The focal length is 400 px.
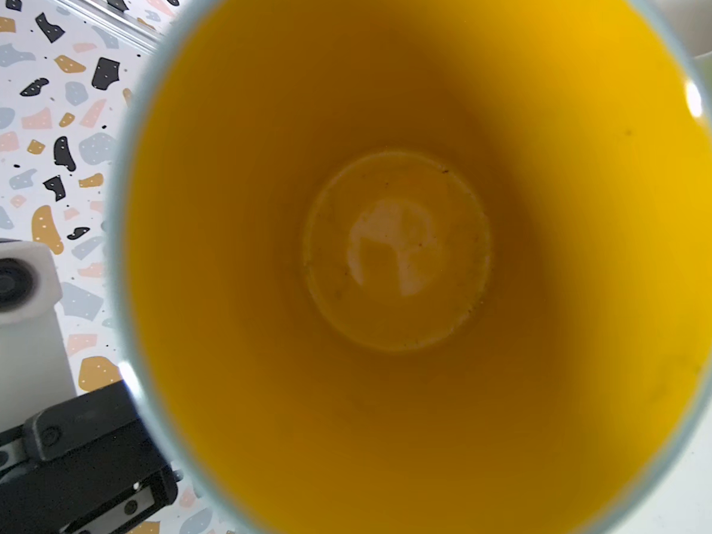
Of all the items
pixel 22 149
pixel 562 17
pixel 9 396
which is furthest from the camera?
pixel 22 149

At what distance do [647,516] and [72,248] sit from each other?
0.85m

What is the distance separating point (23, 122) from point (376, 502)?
35.49 inches

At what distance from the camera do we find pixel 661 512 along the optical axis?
0.19 m

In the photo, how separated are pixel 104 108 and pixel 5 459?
0.73 meters

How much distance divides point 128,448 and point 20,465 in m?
0.04

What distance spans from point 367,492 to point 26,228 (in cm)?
85.5

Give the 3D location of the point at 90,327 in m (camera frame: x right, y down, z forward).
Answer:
(-0.432, 0.089, 0.762)

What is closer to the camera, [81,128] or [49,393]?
[49,393]

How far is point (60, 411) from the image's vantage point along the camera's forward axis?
204mm

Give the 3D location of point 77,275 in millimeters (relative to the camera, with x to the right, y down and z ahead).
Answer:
(-454, 9, 759)

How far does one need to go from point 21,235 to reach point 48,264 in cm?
65.5

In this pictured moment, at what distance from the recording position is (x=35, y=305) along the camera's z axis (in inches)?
8.11

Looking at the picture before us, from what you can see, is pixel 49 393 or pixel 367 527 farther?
pixel 49 393

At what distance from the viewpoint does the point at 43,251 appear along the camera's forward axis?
20.9 cm

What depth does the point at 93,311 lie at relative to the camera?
0.77 meters

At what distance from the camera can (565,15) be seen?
53 mm

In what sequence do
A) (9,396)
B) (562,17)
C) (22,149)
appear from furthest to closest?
1. (22,149)
2. (9,396)
3. (562,17)

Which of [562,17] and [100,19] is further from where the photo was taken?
[100,19]

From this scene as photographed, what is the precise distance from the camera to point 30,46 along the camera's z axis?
74.5 centimetres

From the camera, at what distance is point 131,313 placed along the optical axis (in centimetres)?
6.0

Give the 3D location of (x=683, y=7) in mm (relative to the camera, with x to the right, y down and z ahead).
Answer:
(165, -122, 170)

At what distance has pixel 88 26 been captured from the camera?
77.2 centimetres
